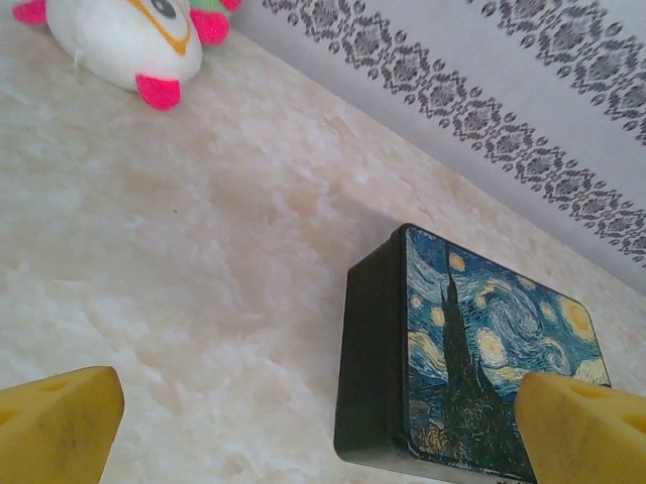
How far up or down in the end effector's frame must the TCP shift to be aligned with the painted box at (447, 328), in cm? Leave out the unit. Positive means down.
11.4

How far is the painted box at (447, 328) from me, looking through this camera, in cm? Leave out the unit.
29.7

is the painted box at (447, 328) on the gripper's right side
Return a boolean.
True

